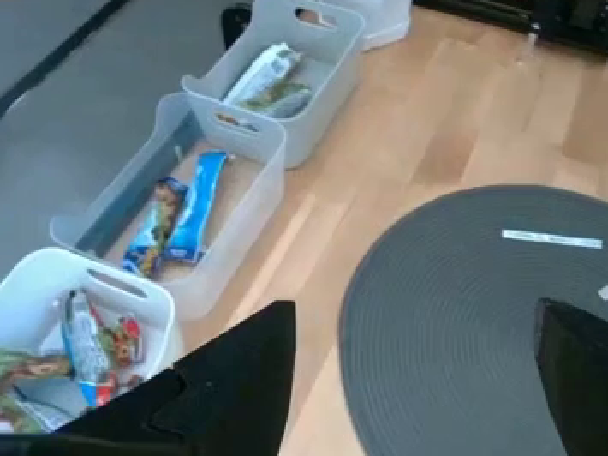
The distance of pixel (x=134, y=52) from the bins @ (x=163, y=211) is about 171.4 cm.
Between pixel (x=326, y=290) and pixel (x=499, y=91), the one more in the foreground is pixel (x=326, y=290).
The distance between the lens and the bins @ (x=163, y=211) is 54.4 cm.
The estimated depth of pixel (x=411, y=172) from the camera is 59.7 cm.
